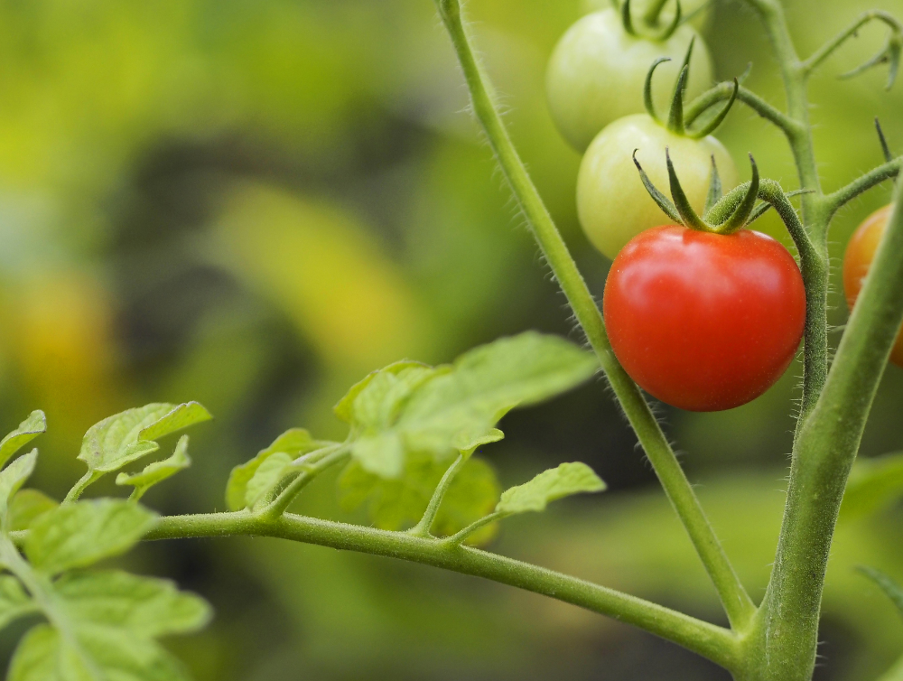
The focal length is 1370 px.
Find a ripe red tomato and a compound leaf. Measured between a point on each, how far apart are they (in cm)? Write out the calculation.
Ripe red tomato: at (704, 315), depth ≈ 22.1 cm
Compound leaf: at (456, 398), depth ≈ 18.1 cm
Difference in the image plane ≈ 4.2 cm
Depth difference = 22.1 - 18.1 = 4.0 cm
Distance = sqrt(difference in the image plane^2 + depth difference^2) = sqrt(4.2^2 + 4.0^2) = 5.8 cm
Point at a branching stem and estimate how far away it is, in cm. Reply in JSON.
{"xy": [463, 564], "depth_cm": 21.9}
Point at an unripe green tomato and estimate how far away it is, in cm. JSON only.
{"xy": [614, 74], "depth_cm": 25.4}
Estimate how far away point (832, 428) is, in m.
0.21
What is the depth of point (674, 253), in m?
0.22
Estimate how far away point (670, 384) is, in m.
0.22
